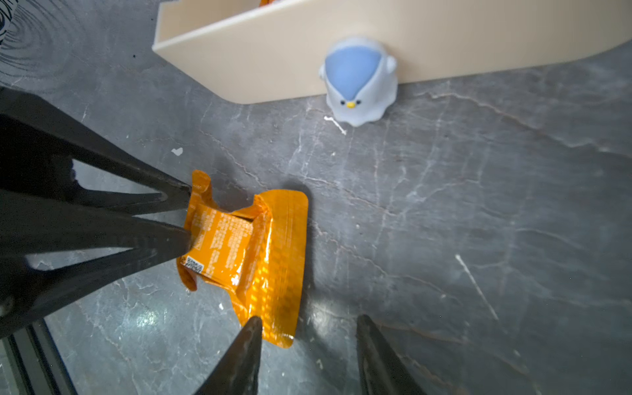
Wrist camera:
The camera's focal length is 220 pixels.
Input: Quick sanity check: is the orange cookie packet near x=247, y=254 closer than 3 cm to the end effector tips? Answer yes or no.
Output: No.
